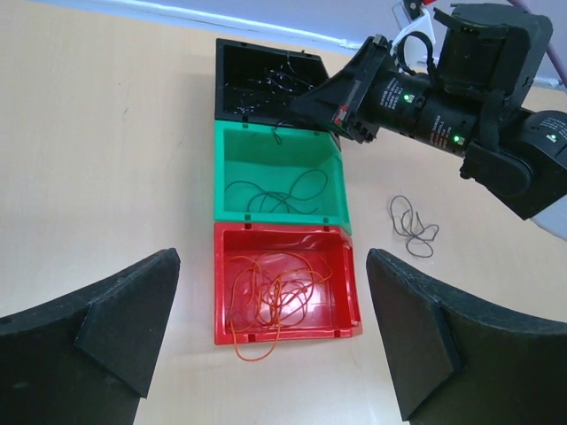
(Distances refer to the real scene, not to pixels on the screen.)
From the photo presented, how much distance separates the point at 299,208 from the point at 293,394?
0.752 ft

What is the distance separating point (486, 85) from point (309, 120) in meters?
0.186

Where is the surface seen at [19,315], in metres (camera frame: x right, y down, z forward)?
(-0.062, 0.023, 0.080)

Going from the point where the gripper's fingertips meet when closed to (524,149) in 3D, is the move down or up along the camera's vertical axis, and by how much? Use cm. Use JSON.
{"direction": "up", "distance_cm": 7.1}

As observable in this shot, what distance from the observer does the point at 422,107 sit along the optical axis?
0.322 metres

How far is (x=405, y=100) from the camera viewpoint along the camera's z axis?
1.081ft

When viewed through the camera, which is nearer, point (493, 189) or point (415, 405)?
point (415, 405)

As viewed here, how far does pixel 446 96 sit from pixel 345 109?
93mm

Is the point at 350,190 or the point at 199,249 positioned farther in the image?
the point at 350,190

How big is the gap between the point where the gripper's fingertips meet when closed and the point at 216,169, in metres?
0.246

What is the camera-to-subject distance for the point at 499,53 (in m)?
0.263

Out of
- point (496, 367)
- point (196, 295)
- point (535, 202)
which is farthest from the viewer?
point (196, 295)

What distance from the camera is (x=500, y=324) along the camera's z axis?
67 mm

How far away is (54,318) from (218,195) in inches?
11.59

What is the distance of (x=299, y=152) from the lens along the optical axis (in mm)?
458

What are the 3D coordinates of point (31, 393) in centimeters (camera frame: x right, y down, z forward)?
(-4.8, 3.4, 6.5)

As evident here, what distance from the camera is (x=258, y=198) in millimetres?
460

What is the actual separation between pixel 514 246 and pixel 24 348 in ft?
2.161

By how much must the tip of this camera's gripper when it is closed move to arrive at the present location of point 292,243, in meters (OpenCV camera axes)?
(0.014, 0.016, 0.271)

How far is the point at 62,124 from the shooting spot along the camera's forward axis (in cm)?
42.0

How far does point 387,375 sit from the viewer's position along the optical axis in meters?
0.436

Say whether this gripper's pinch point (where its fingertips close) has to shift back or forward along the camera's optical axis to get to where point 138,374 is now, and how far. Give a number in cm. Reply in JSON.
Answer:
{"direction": "back", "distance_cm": 3.9}

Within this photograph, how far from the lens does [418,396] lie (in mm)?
96

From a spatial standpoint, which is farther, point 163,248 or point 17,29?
point 17,29

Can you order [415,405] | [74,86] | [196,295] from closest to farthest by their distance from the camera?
[415,405], [196,295], [74,86]

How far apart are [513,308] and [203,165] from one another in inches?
19.96

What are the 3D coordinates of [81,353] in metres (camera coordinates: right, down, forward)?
(-0.048, 0.032, 0.080)
